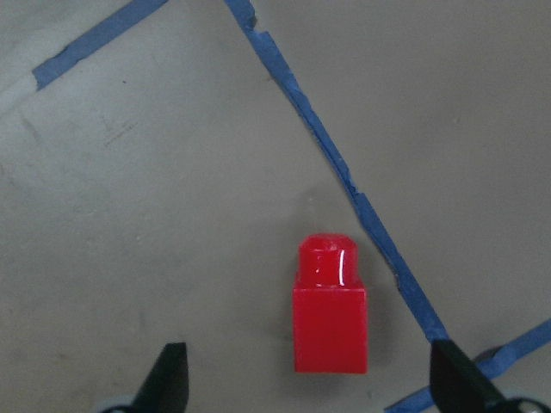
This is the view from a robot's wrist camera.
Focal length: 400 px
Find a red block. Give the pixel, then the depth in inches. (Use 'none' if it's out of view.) [330, 313], 6.6 inches
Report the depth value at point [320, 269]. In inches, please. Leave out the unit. 6.7
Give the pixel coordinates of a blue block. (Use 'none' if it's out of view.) none
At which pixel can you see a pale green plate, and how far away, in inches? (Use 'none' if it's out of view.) none
